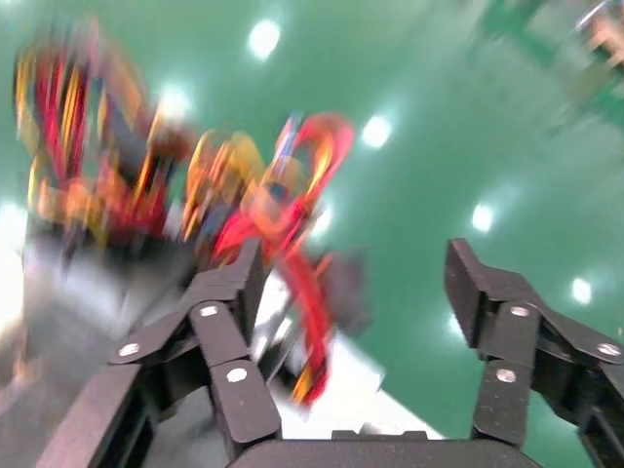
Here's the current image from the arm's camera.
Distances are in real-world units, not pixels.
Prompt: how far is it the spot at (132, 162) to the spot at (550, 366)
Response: 19.9 centimeters

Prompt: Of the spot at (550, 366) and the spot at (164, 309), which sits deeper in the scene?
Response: The spot at (164, 309)

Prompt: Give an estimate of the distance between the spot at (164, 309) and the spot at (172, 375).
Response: 13.2 centimeters

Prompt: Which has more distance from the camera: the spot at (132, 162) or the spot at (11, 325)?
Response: The spot at (11, 325)

